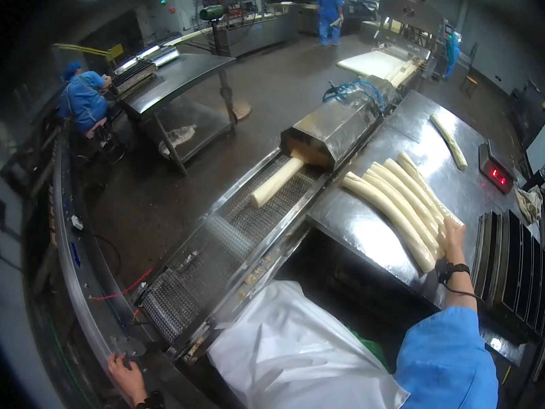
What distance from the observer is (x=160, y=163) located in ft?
5.827

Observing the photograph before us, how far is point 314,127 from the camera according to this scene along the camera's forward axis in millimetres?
608

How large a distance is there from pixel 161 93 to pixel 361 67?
1286 millimetres

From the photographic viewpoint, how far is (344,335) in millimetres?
434

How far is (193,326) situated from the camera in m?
0.447

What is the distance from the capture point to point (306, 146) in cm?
64.1

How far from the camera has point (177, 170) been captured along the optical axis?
1.771 metres

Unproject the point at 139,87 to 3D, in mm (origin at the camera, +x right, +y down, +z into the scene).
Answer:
(-994, -859, 1136)

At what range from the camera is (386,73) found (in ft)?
3.341

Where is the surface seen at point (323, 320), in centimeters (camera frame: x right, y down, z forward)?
(13.2, 31.0, 48.9)

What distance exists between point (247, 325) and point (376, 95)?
3.367 feet

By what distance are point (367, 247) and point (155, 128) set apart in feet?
7.157

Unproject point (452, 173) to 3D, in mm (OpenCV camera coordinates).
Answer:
(747, -140, 632)

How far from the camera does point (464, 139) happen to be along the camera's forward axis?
75.0 centimetres

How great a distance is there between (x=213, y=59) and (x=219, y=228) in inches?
55.61

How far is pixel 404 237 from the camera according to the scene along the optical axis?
1.626 feet

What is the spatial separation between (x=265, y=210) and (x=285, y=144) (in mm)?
246

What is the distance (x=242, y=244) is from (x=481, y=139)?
1.462 meters
